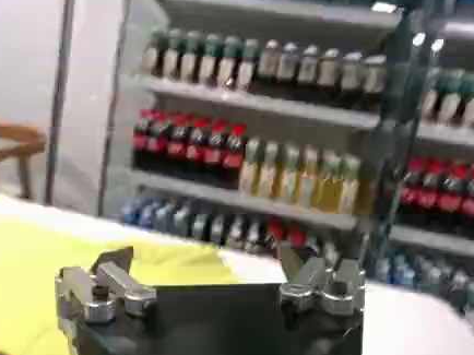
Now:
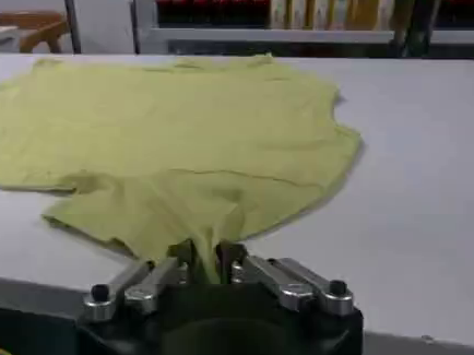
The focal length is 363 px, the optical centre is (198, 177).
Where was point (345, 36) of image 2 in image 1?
[310, 214]
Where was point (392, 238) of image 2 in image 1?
out of view
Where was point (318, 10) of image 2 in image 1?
[285, 185]
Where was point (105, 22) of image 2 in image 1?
[87, 147]
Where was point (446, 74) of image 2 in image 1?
[400, 322]
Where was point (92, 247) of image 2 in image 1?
out of view
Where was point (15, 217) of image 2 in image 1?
out of view
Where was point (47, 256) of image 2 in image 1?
out of view
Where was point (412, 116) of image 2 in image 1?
out of view
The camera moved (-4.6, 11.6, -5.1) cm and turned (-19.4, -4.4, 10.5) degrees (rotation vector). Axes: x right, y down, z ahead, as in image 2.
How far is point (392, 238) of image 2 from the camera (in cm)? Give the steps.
Match in image 1: out of view, so can't triangulate
Estimated depth ≈ 23.0 cm
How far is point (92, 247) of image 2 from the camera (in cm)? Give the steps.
Match in image 1: out of view, so can't triangulate
Estimated depth ≈ 23.1 cm
